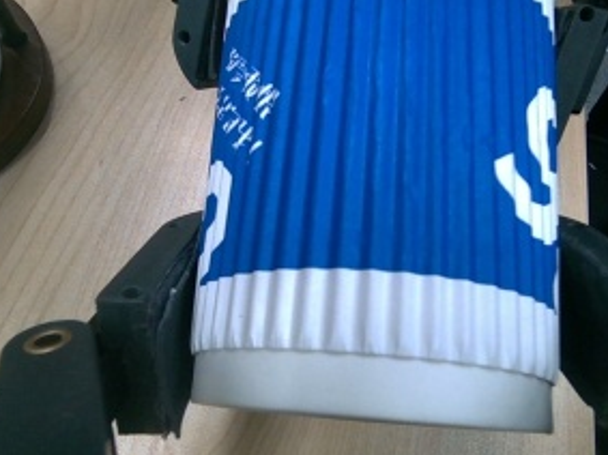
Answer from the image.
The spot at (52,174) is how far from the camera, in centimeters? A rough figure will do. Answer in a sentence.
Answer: From where the picture was taken, the spot at (52,174) is about 17 cm away.
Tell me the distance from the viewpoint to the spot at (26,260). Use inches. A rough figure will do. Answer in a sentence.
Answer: From the viewpoint of this photo, the spot at (26,260) is 6 in away.
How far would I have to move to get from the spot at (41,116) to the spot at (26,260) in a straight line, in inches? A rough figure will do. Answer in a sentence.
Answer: The estimated distance from the spot at (26,260) to the spot at (41,116) is 2 in.
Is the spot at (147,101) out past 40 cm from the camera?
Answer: no
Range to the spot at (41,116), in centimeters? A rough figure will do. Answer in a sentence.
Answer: In camera coordinates, the spot at (41,116) has a depth of 17 cm.
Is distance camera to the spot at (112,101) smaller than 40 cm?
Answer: yes
